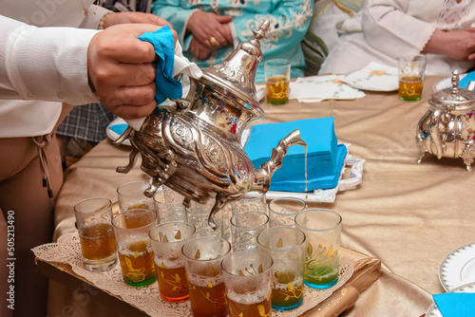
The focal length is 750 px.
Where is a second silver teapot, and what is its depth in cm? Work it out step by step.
Position in the image: (209, 135)
Endpoints: (150, 195), (268, 21)
Apparent size = √((268 - 150)² + (195 - 21)²) = 210 px
Real size ≈ 24.5 cm
Depth = focal length × real size / apparent size = 750 × 24.5 / 210 = 87.5 cm
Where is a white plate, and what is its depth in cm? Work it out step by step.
Position in the image: (326, 192)
Endpoints: (250, 195), (362, 173)
Apparent size = √((362 - 250)² + (195 - 173)²) = 114 px
Real size ≈ 18.2 cm
Depth = focal length × real size / apparent size = 750 × 18.2 / 114 = 119.7 cm
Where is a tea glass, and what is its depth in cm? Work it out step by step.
Position in the image: (285, 265)
Endpoints: (281, 227), (289, 309)
Apparent size = √((289 - 281)² + (309 - 227)²) = 82 px
Real size ≈ 10.1 cm
Depth = focal length × real size / apparent size = 750 × 10.1 / 82 = 92.4 cm
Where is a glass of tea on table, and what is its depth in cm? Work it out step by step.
Position in the image: (171, 258)
Endpoints: (169, 221), (173, 302)
Apparent size = √((173 - 169)² + (302 - 221)²) = 81 px
Real size ≈ 10.2 cm
Depth = focal length × real size / apparent size = 750 × 10.2 / 81 = 94.4 cm
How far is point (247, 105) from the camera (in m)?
0.880
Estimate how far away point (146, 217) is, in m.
1.019
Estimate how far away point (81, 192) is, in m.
1.269
